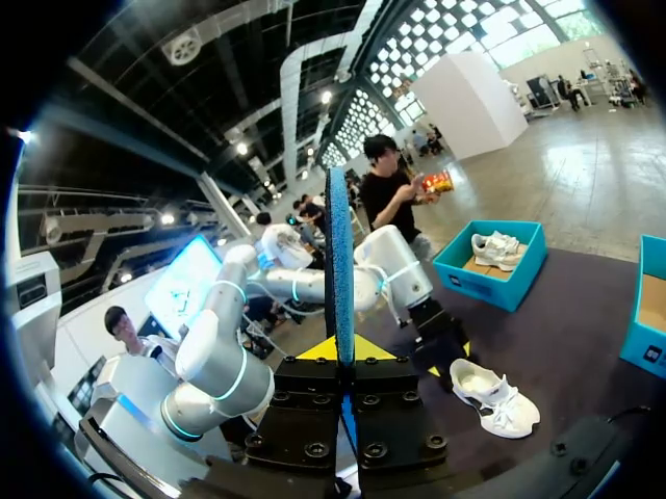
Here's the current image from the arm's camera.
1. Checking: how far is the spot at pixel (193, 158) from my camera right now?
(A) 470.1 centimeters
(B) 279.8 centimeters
(A) 470.1 centimeters
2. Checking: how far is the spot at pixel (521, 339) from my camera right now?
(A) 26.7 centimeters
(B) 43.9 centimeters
(B) 43.9 centimeters
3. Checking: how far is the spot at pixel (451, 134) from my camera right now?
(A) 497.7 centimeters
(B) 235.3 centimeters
(A) 497.7 centimeters
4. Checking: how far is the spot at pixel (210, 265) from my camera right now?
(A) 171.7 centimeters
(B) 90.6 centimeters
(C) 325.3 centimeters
(A) 171.7 centimeters
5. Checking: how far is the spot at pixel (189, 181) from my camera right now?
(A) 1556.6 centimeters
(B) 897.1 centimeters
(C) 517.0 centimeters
(C) 517.0 centimeters
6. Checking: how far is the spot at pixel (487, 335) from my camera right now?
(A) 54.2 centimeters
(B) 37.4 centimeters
(A) 54.2 centimeters
